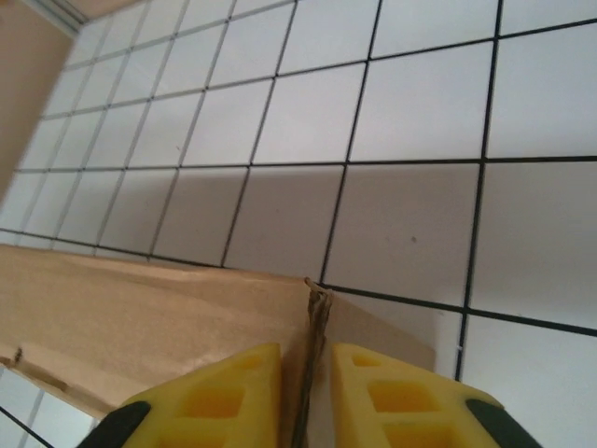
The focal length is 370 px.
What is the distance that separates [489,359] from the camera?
0.207 m

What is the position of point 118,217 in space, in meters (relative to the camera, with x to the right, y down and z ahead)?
(-0.210, -0.012, 0.428)

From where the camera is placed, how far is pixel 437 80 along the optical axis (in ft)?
0.921

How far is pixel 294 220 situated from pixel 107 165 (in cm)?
30.9

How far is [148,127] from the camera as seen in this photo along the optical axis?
1.501ft

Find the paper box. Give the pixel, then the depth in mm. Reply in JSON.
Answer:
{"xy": [140, 316], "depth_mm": 136}

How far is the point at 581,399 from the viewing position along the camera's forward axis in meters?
0.183

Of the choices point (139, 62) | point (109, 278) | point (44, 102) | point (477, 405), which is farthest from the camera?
point (44, 102)

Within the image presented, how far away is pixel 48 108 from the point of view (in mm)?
632

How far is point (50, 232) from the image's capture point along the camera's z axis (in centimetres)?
49.2

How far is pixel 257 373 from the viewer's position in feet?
0.243

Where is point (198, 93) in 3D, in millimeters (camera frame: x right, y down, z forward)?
(-117, -157, 429)

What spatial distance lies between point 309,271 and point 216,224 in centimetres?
11.2

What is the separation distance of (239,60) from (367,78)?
17.0 centimetres

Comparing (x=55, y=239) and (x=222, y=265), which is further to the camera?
(x=55, y=239)

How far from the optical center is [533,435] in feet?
0.614

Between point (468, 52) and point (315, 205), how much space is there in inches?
6.44

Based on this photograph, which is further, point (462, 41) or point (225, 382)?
point (462, 41)
